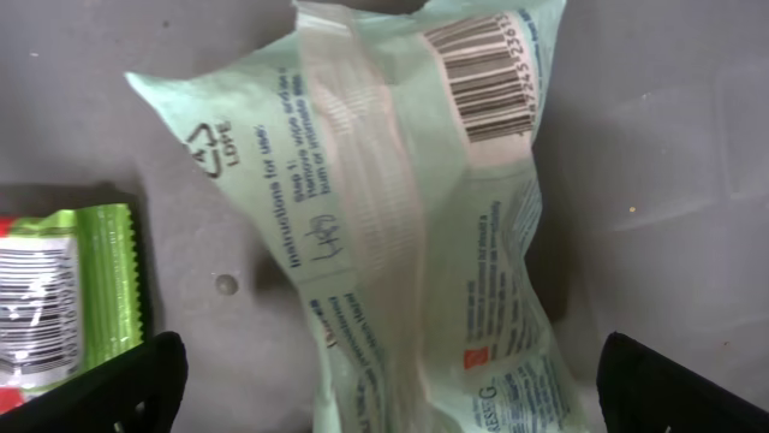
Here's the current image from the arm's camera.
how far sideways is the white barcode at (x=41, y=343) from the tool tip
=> left by 8.7 centimetres
